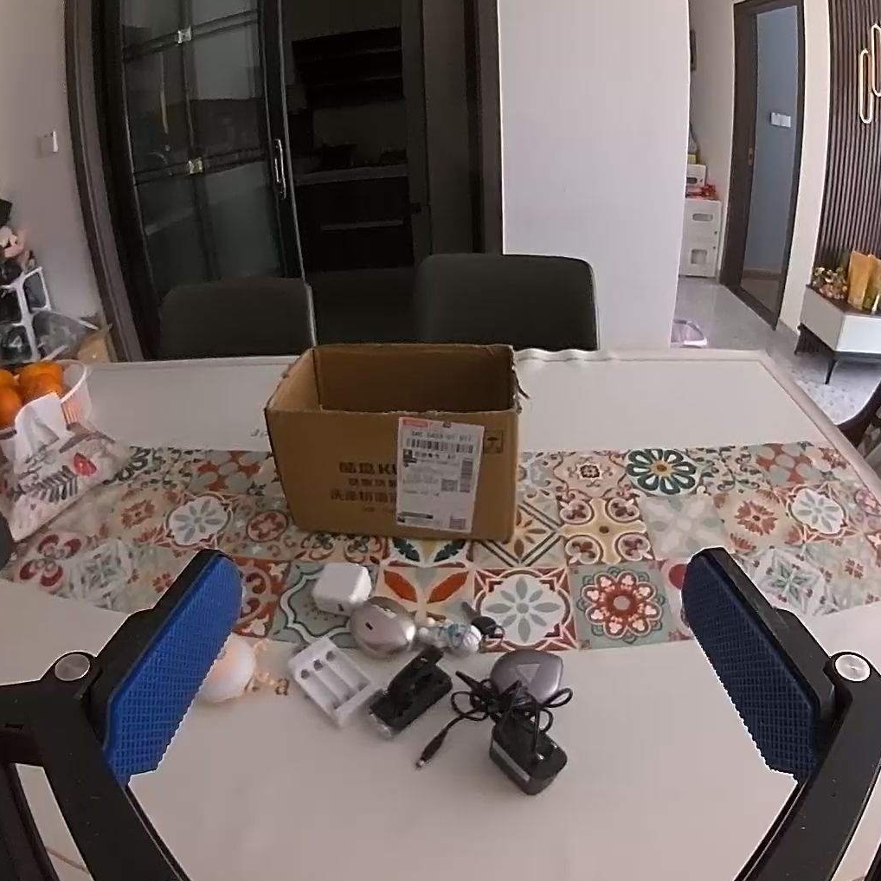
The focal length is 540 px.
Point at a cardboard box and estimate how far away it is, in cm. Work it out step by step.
Pixel: (369, 423)
Opposite edges: (269, 435), (517, 444)
Apparent span = sqrt((517 - 269)^2 + (444 - 435)^2) = 248 px
Real span: about 22.9 cm
Distance from the camera = focal length * real span / apparent span = 540 * 22.9 / 248 = 49.9 cm
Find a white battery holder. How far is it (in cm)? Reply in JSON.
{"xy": [325, 673], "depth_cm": 39.1}
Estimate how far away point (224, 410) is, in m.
0.776
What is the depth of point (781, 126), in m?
2.933
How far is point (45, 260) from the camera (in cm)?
166.5
